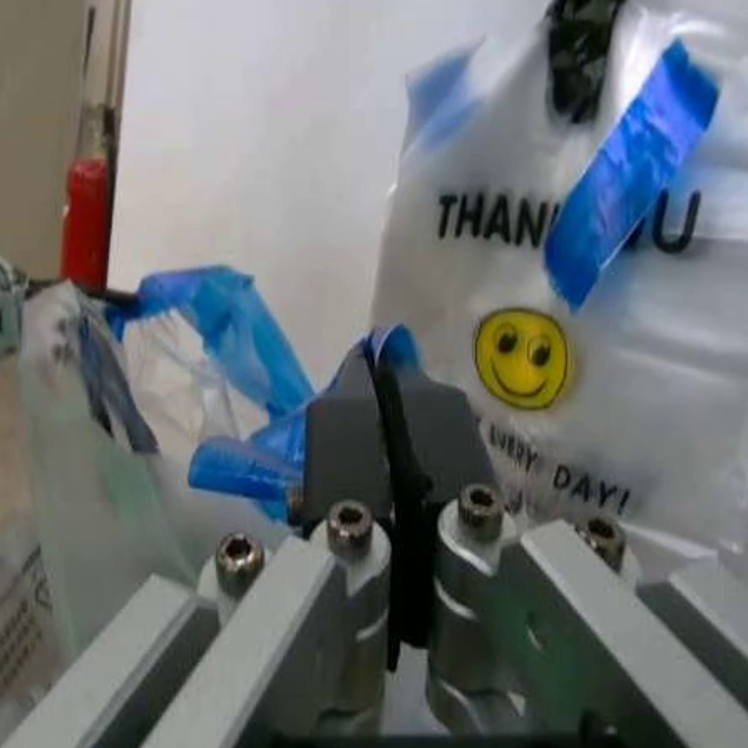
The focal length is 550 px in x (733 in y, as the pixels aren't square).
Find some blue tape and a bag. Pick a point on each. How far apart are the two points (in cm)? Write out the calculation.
Blue tape: pixel (636, 163), depth ≈ 34.3 cm
Bag: pixel (614, 394), depth ≈ 36.3 cm
Difference in the image plane ≈ 11.1 cm
Depth difference = 36.3 - 34.3 = 2.0 cm
Total distance = √(difference in the image plane² + depth difference²) = √(11.1² + 2.0²) = 11.3 cm
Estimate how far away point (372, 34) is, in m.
0.574
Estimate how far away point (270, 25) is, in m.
0.684
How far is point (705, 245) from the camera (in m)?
0.326
